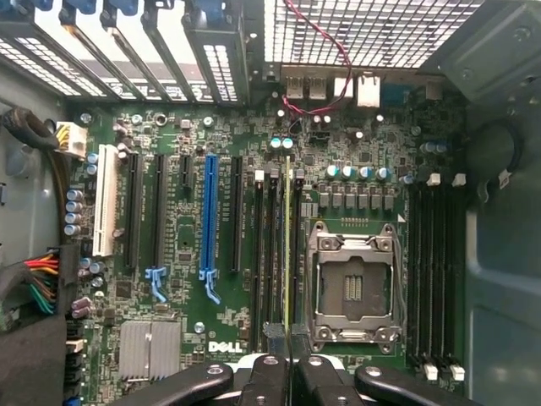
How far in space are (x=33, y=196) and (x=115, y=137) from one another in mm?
74

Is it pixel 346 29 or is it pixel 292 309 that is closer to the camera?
pixel 346 29

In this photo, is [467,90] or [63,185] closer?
[467,90]

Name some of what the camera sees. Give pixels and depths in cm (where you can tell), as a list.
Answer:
- ram [287, 244]
- CPU socket [352, 282]: 26.5 cm
- motherboard [183, 244]: 26.7 cm
- DELL marking [226, 346]: 26.3 cm
- finned heatsink [148, 348]: 25.5 cm

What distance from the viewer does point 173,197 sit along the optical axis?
269 millimetres

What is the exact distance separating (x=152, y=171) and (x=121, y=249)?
68mm

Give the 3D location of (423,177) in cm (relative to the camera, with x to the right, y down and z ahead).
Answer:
(11.9, -2.3, 25.8)

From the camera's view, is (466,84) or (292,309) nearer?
(466,84)

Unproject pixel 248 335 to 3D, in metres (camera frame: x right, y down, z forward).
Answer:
(-0.017, 0.102, 0.264)

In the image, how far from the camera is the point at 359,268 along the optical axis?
26.5 centimetres

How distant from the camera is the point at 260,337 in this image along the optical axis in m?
0.261

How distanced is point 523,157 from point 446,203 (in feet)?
0.216

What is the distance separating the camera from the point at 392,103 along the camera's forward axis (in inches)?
10.80

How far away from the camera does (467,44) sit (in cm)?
19.6

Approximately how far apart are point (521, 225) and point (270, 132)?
190mm

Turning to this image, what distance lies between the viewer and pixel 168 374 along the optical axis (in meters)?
0.255

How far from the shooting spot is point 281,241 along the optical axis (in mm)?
266

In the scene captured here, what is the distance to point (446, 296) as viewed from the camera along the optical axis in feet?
0.867
